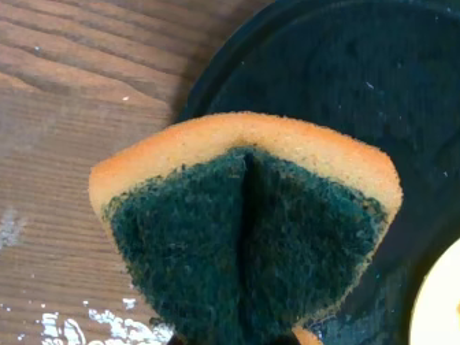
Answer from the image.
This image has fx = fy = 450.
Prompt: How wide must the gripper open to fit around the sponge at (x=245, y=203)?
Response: Approx. 3.9cm.

